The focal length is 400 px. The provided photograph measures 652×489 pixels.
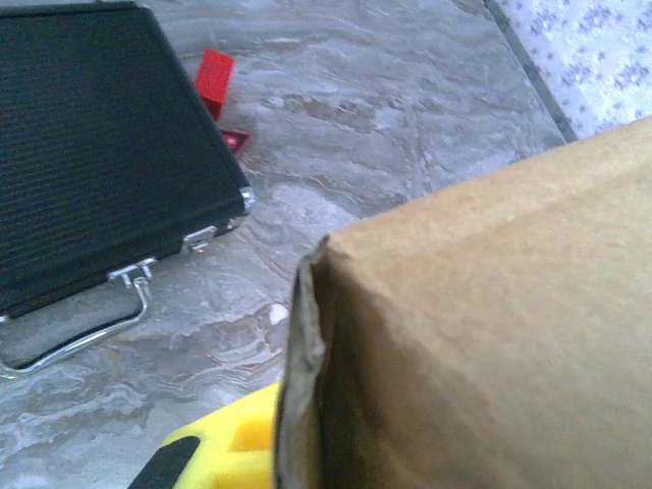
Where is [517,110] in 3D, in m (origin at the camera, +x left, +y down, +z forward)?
(-0.300, -0.217, 0.640)

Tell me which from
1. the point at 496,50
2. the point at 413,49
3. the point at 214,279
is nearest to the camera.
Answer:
the point at 214,279

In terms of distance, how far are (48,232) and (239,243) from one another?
0.151m

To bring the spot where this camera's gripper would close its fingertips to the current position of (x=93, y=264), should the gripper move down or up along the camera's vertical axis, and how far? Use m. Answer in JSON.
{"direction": "up", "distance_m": 0.022}

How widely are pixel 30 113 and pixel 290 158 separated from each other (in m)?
0.224

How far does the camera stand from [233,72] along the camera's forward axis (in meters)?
0.429

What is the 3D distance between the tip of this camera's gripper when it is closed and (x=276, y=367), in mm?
262

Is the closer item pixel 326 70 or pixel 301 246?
pixel 301 246

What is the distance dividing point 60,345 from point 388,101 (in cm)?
44.0

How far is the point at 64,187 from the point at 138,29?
0.500 ft

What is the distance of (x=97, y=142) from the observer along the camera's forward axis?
278 mm

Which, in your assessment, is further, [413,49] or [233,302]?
[413,49]

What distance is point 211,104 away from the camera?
37.6 cm

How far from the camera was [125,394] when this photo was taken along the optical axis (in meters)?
0.288

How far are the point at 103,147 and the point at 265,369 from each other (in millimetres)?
211

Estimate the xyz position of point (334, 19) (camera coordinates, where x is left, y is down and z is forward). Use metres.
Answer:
(-0.005, -0.300, 0.529)

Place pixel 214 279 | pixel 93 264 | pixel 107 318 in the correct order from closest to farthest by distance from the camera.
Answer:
pixel 93 264
pixel 107 318
pixel 214 279

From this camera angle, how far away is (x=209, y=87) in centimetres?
37.4

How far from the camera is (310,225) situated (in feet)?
1.324

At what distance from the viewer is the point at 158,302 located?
0.319 meters

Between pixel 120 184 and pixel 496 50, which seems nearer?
pixel 120 184

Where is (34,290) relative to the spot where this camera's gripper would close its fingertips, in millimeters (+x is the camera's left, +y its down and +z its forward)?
(182, -7, 148)

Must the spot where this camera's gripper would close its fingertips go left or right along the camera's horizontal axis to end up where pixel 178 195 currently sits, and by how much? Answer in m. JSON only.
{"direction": "left", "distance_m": 0.112}

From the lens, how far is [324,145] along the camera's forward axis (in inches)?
17.60

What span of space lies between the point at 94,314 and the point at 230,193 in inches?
5.37

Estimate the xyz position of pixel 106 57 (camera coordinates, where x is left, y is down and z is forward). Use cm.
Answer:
(17.1, -14.3, 30.1)

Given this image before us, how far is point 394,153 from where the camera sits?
1.605 ft
